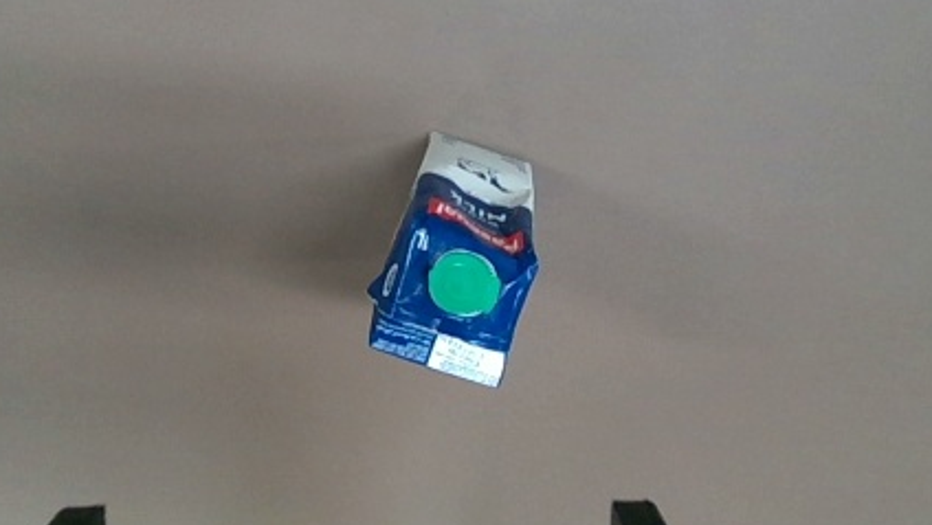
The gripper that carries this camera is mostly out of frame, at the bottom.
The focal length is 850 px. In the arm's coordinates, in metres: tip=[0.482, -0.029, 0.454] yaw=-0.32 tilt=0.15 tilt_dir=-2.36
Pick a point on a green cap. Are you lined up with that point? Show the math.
Green cap: pixel (467, 286)
Going straight down, the gripper lands at: (435, 142)
Error right in the image ≈ 0.020 m
Error up in the image ≈ -0.043 m
Image right, in the arm's axes = (cos(yaw), sin(yaw)) = (cos(-0.32), sin(-0.32)) = (0.949, -0.315)
Image up, in the arm's axes = (-sin(yaw), cos(yaw)) = (0.315, 0.949)
Move = error right × image right + error up × image up = 0.020 × (0.949, -0.315) + (-0.043) × (0.315, 0.949) = (0.005, -0.047) m
Target = tip + move = (0.482, -0.029) + (0.005, -0.047) = (0.487, -0.076) m
Distance to move = √(0.005² + (-0.047)²) = 0.047 m
Lined up (within 0.02 m)? 0.047 ≥ 0.02, so no
